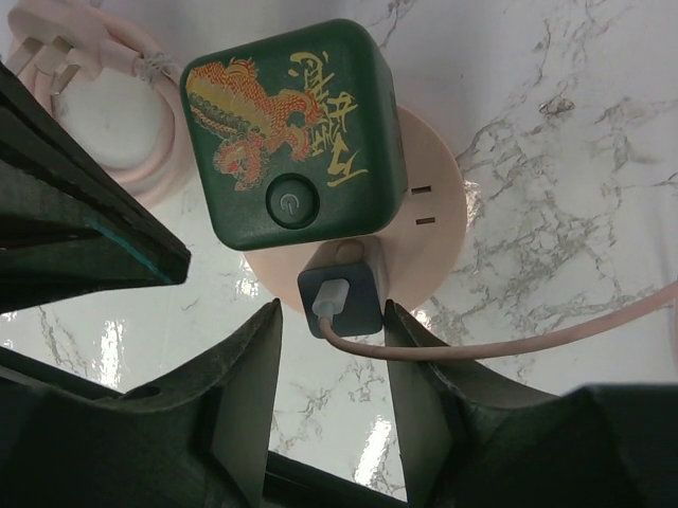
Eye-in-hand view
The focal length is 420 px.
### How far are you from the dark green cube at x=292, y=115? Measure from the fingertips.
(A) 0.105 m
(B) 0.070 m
B

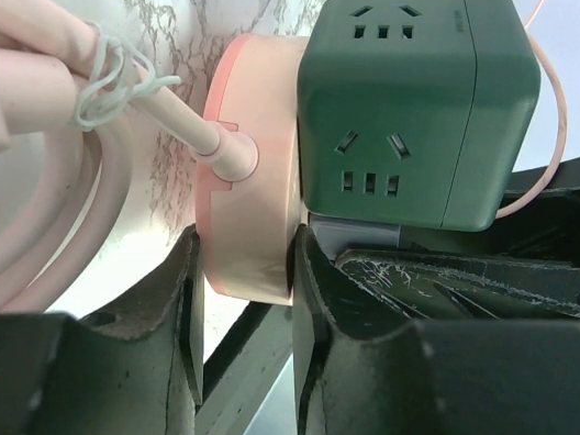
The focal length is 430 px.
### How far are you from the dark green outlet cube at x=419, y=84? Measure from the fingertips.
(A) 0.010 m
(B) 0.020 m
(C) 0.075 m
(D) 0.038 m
C

